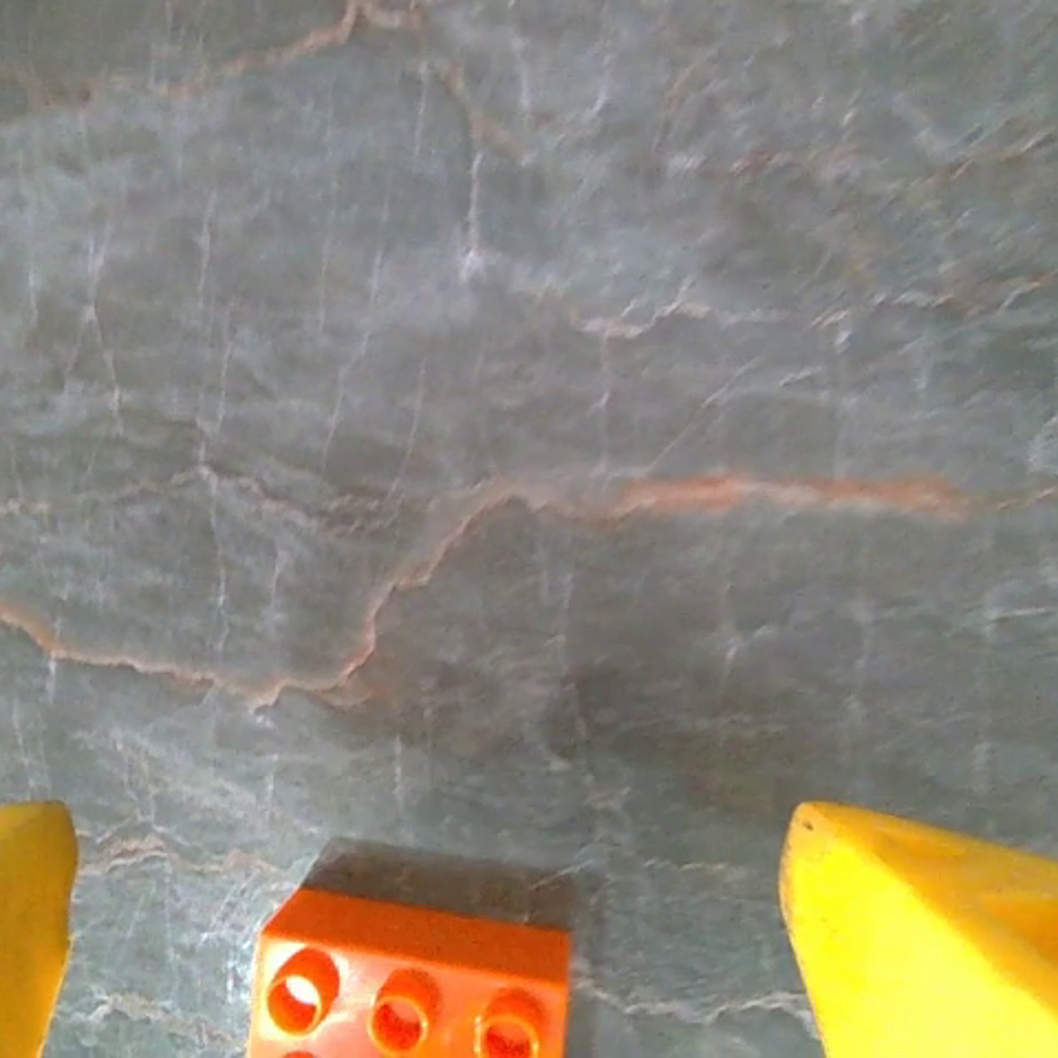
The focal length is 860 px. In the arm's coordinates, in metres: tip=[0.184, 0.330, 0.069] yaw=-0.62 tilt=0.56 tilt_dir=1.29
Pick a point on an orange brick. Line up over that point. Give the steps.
Orange brick: at (411, 984)
Spot straight below the gripper: (494, 750)
Error right in the picture ≈ -0.010 m
Error up in the picture ≈ -0.031 m
Picture right, in the arm's axes = (cos(yaw), sin(yaw)) = (cos(-0.62), sin(-0.62)) = (0.814, -0.581)
Picture up, in the arm's axes = (-sin(yaw), cos(yaw)) = (0.581, 0.814)
Move = error right × picture right + error up × picture up = -0.010 × (0.814, -0.581) + (-0.031) × (0.581, 0.814) = (-0.026, -0.019) m
Target = tip + move = (0.184, 0.330) + (-0.026, -0.019) = (0.158, 0.311) m
Length of the move = √((-0.026)² + (-0.019)²) = 0.032 m
Already lined up (within 0.02 m)? 0.032 ≥ 0.02, so no
